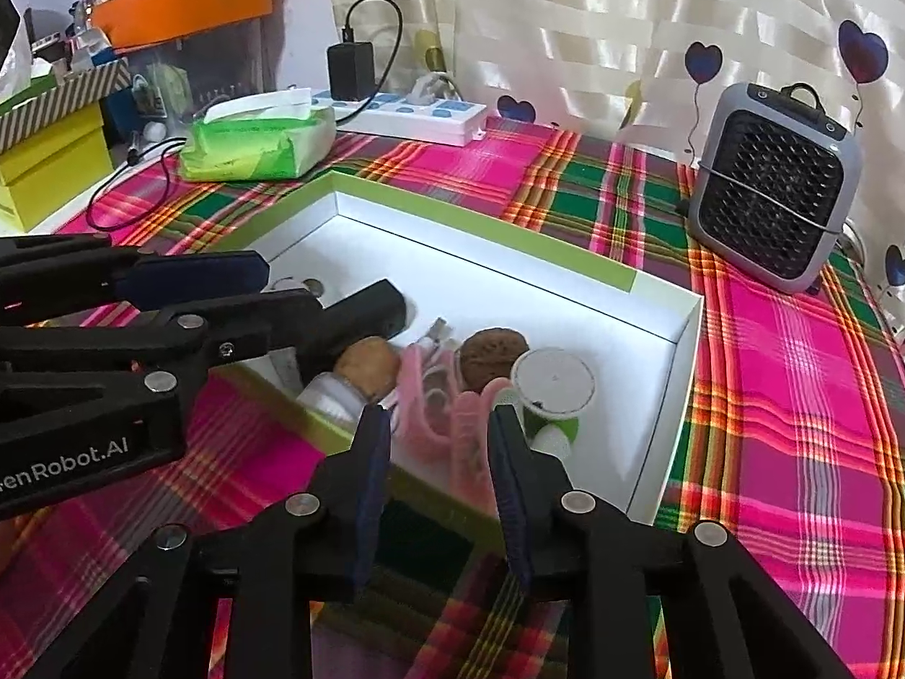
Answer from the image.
Measured across, the white lid seen at (554, 382) comes to 1.3 inches.
The camera is separated from the white lid seen at (554, 382) by 6.3 inches.
The estimated depth of the box seen at (74, 143) from the camera is 13.8 inches.
